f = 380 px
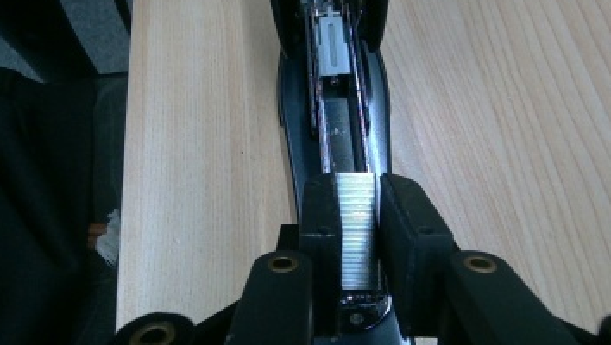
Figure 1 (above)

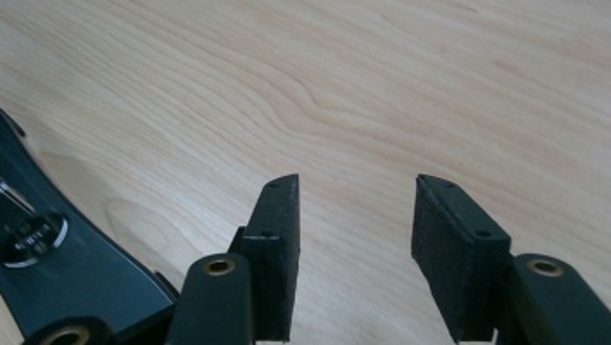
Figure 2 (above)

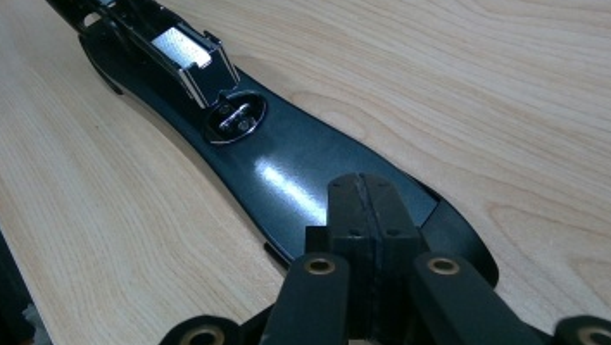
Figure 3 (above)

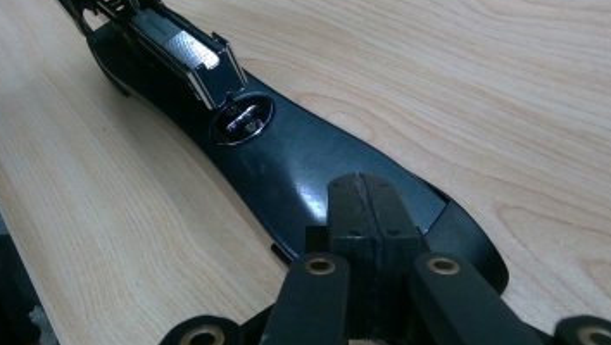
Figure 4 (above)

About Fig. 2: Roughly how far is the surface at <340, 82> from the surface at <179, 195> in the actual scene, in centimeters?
12.3 centimetres

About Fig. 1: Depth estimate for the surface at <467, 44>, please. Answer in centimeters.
19.8 centimetres

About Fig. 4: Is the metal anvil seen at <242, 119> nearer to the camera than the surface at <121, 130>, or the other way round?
The metal anvil seen at <242, 119>

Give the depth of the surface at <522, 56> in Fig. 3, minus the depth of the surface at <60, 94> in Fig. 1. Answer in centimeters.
-15.9 centimetres

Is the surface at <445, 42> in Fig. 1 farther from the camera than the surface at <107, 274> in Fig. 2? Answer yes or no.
Yes

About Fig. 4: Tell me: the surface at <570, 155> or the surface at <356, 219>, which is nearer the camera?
The surface at <356, 219>

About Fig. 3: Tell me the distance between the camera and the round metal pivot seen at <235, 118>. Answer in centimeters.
14.9 centimetres

